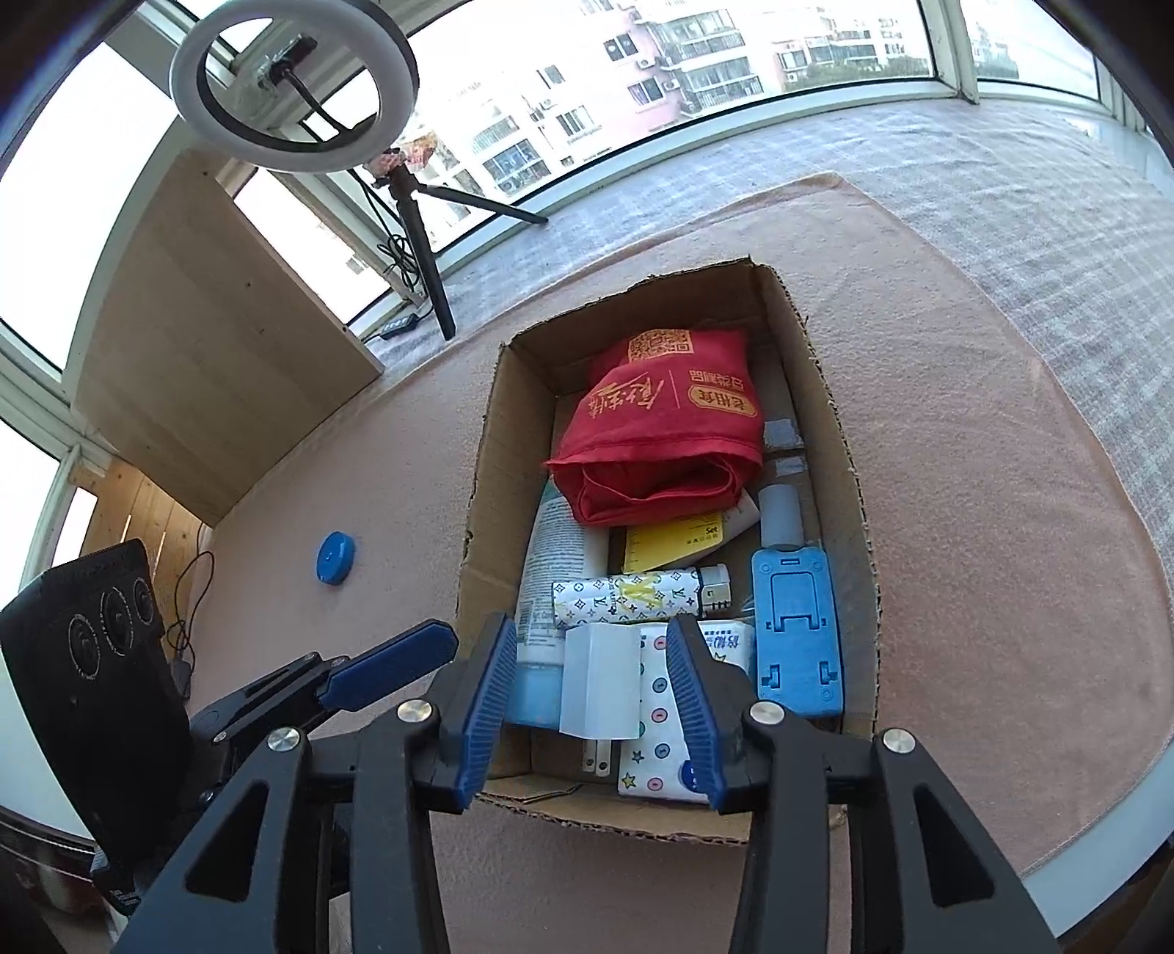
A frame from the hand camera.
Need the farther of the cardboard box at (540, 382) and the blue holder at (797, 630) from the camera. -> the cardboard box
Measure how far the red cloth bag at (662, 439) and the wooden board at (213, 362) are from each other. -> 23.5 in
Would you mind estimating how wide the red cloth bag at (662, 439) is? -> 3.9 in
